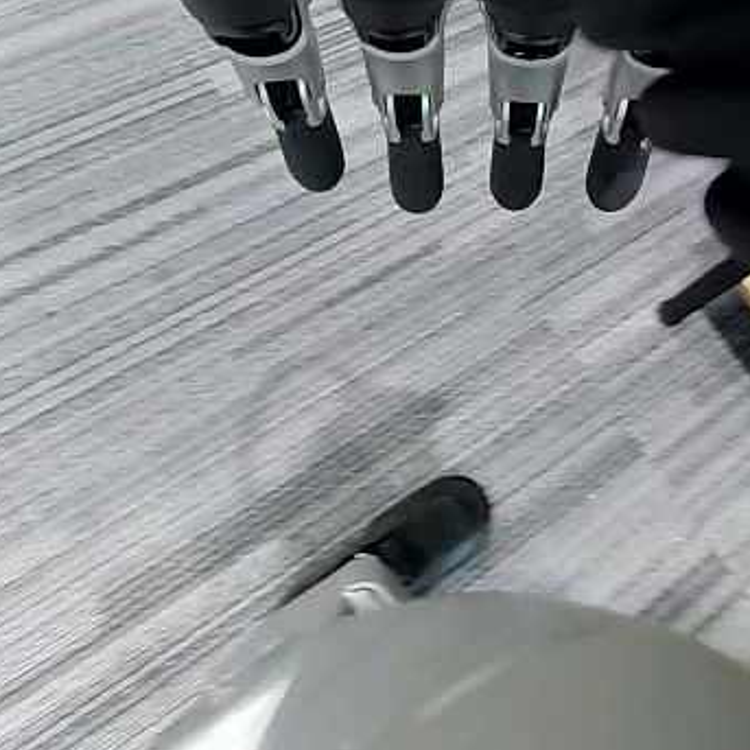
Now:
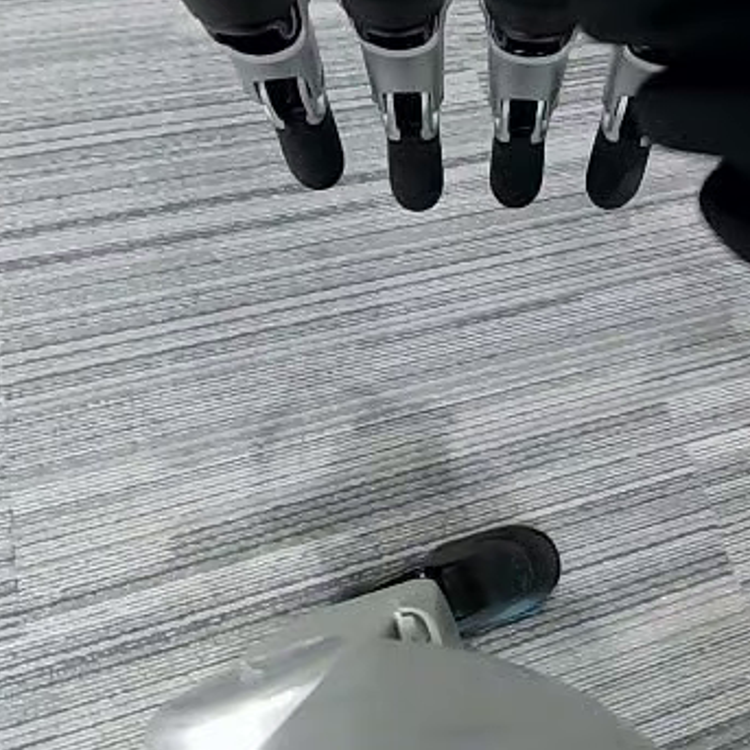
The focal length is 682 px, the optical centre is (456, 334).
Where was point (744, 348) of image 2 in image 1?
[605, 246]
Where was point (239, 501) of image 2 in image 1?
[157, 545]
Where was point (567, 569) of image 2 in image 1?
[497, 500]
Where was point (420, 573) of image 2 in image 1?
[358, 554]
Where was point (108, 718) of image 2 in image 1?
out of view
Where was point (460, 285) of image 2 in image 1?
[319, 263]
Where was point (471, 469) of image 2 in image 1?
[382, 438]
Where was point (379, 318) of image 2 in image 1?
[246, 319]
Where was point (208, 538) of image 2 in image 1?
[137, 590]
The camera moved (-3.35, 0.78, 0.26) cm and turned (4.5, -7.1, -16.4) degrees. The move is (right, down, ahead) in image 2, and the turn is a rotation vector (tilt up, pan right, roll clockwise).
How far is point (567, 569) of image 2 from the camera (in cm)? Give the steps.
Same point in image 1: (497, 500)
Lens distortion: small
With the camera's turn undone = (497, 500) rotated by (-4.5, 7.1, 16.4) degrees = (525, 577)
Parallax in x = 525 - 567 = -42 px
Pixels from centre = 525 - 456 = 69 px
Depth = (focal length · move right - pixels from centre · move ahead) / parallax = (682 · (-3.35) - 69 · 0.26) / (-42) = (-2284.7 - 17.94) / (-42) = -2302.64 / (-42) = 54.8 cm
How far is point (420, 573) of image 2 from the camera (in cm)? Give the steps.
Same point in image 1: (358, 554)
Lens distortion: small
With the camera's turn undone = (358, 554) rotated by (-4.5, 7.1, 16.4) degrees = (374, 585)
Parallax in x = 374 - 420 = -46 px
Pixels from centre = 374 - 456 = -82 px
Depth = (focal length · move right - pixels from centre · move ahead) / parallax = (682 · (-3.35) - (-82) · 0.26) / (-46) = (-2284.7 - (-21.32)) / (-46) = -2263.38 / (-46) = 49.2 cm
